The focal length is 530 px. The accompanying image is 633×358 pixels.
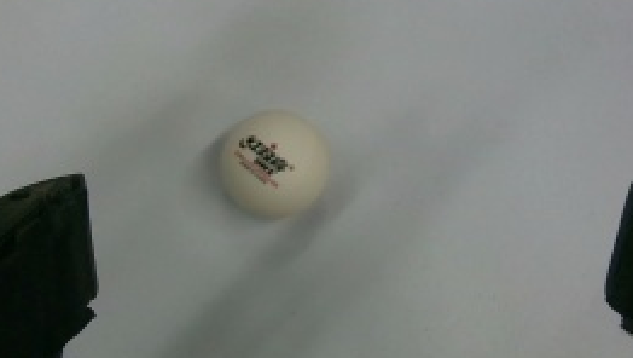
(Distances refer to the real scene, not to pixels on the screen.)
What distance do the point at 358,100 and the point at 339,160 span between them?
2.8 cm

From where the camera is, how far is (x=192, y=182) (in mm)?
212

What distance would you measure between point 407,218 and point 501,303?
0.049 m

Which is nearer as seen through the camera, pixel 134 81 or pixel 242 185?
pixel 242 185

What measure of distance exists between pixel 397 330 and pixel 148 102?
13.7cm

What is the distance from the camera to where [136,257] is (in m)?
0.203

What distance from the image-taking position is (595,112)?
0.231 metres

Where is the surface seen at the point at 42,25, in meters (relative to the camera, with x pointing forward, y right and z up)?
(0.224, -0.120, 0.067)

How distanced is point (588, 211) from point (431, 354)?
89mm

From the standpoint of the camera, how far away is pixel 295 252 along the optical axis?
0.208 m

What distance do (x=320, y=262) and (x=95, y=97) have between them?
0.381 ft

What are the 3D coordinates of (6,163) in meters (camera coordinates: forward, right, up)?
(0.208, -0.126, 0.006)

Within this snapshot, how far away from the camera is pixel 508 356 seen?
0.203 m

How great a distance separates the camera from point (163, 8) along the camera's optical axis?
0.756 feet

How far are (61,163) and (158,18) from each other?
0.075 m

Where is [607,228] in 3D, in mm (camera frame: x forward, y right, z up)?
(219, 120, -20)

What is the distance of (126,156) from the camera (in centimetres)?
21.2

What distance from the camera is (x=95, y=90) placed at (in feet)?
0.717

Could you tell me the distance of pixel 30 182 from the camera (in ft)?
0.680

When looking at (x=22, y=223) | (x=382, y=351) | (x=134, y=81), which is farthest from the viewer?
(x=134, y=81)

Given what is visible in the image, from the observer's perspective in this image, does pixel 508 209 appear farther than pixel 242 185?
Yes

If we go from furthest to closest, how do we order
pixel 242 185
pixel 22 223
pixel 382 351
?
pixel 382 351 > pixel 242 185 > pixel 22 223

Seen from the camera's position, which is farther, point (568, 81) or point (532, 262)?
point (568, 81)
